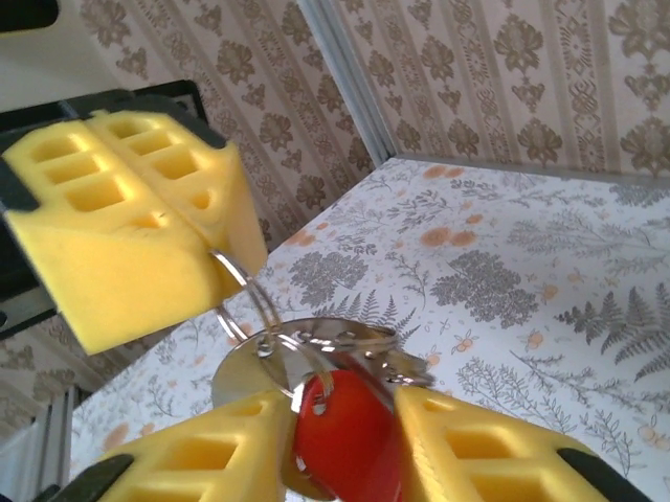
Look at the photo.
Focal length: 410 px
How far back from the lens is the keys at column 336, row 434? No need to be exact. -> around 8 cm
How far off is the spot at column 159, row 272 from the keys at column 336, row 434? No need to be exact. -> around 5 cm
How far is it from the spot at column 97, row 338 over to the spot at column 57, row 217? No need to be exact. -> around 3 cm
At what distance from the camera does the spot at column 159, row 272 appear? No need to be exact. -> around 8 cm
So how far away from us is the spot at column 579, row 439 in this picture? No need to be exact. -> around 29 cm
